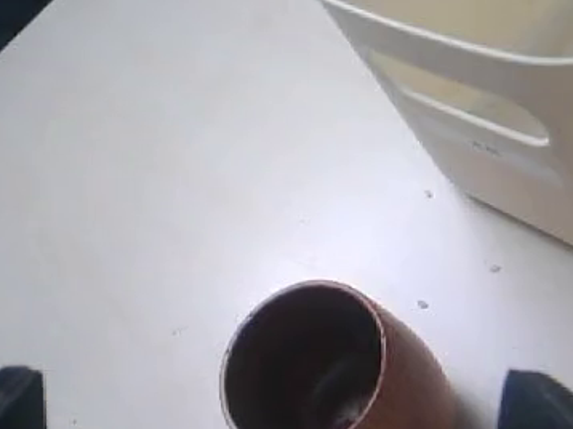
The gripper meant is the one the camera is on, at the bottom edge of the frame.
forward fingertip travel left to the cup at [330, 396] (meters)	0.18
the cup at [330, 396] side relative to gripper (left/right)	right
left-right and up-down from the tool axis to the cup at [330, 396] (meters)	0.02 right, then 0.11 down
